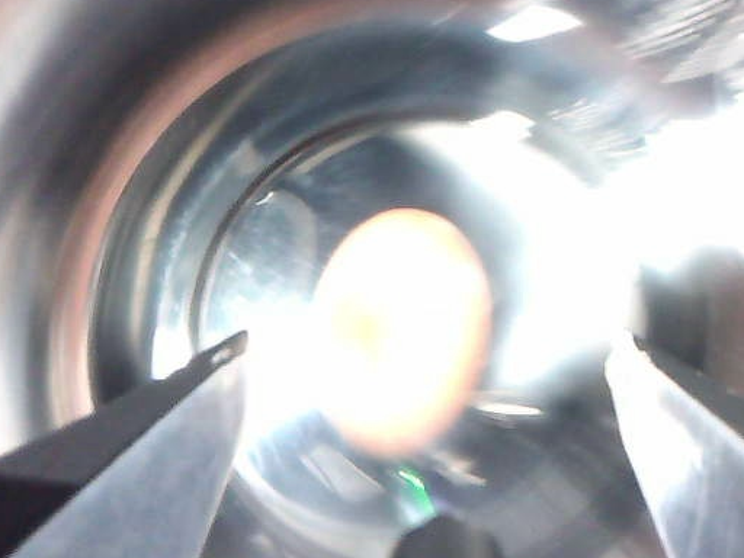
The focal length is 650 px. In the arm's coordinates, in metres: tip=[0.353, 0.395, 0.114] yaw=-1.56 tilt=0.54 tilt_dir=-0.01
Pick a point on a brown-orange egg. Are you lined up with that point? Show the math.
Brown-orange egg: pixel (403, 326)
Where the gripper would land: (430, 340)
Error right in the image ≈ -0.008 m
Error up in the image ≈ 0.005 m
Image right, in the arm's axes = (cos(yaw), sin(yaw)) = (cos(-1.56), sin(-1.56)) = (0.011, -1.000)
Image up, in the arm's axes = (-sin(yaw), cos(yaw)) = (1.000, 0.011)
Move = error right · image right + error up · image up = -0.008 · (0.011, -1.000) + 0.005 · (1.000, 0.011) = (0.005, 0.008) m
Target = tip + move = (0.353, 0.395) + (0.005, 0.008) = (0.358, 0.403) m
Length of the move = √(0.005² + 0.008²) = 0.009 m
Lined up (within 0.02 m)? 0.009 < 0.02, so yes
